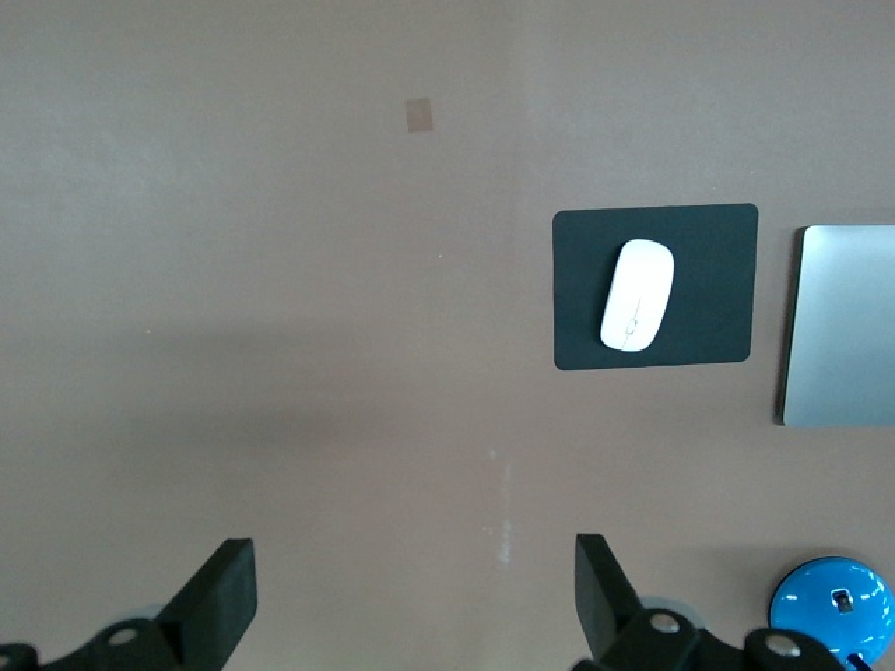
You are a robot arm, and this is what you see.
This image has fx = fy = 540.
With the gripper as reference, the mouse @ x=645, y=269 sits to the right.
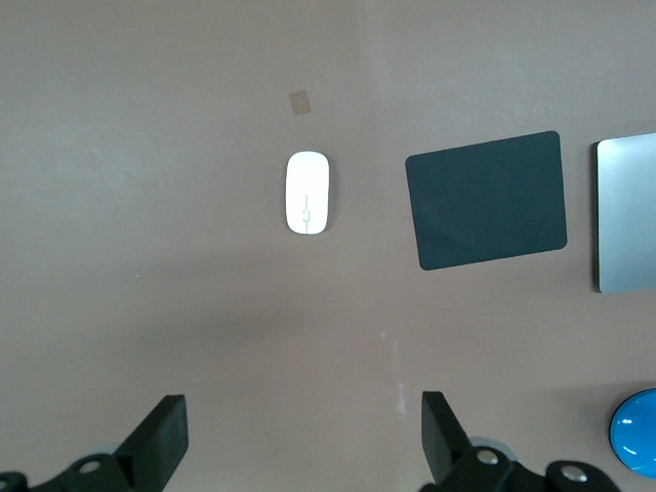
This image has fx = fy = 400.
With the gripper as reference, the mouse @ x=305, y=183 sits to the left.
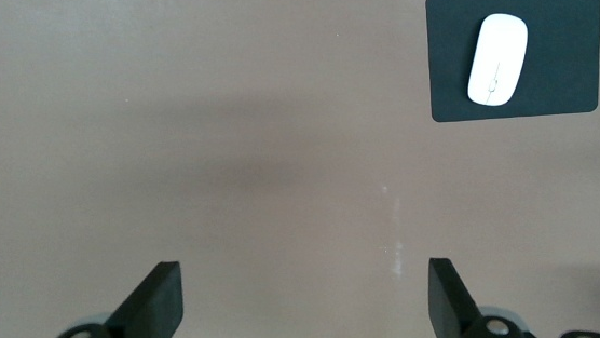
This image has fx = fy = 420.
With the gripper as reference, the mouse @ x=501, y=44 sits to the right.
